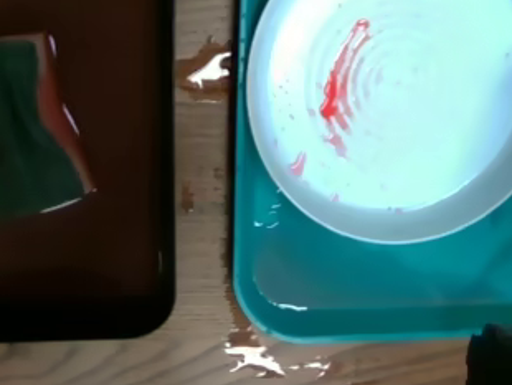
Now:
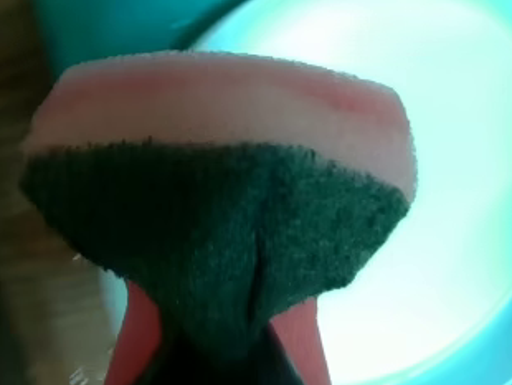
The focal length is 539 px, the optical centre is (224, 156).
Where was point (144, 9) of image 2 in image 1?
out of view
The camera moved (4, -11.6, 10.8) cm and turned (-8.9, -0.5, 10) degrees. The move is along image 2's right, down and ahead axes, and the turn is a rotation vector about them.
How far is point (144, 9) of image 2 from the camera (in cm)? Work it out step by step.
Match in image 1: out of view, so can't triangulate
Estimated depth ≈ 16.9 cm
